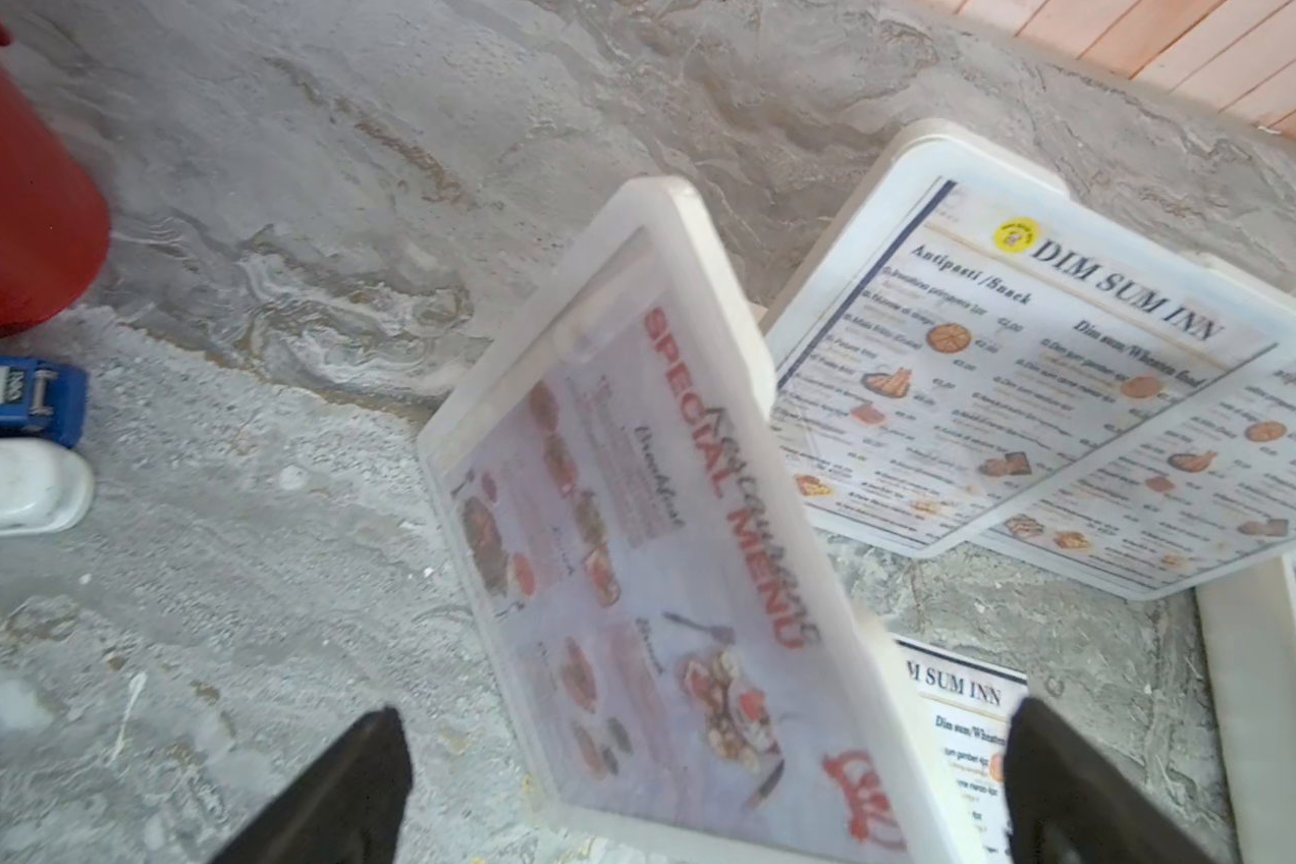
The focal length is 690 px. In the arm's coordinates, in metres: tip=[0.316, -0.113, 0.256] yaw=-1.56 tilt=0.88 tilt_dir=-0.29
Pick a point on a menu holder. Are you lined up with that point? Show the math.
Menu holder: pixel (716, 709)
Where the gripper would land if it went straight down: (533, 661)
Offset right in the image ≈ 0.037 m
Offset up in the image ≈ -0.007 m
Image right, in the arm's axes = (cos(yaw), sin(yaw)) = (cos(-1.56), sin(-1.56)) = (0.011, -1.000)
Image up, in the arm's axes = (-sin(yaw), cos(yaw)) = (1.000, 0.011)
Move = offset right × image right + offset up × image up = 0.037 × (0.011, -1.000) + (-0.007) × (1.000, 0.011) = (-0.007, -0.037) m
New position = tip + move = (0.316, -0.113) + (-0.007, -0.037) = (0.309, -0.150) m
Length of the move = √((-0.007)² + (-0.037)²) = 0.038 m
Lined up (within 0.02 m)? 0.038 ≥ 0.02, so no
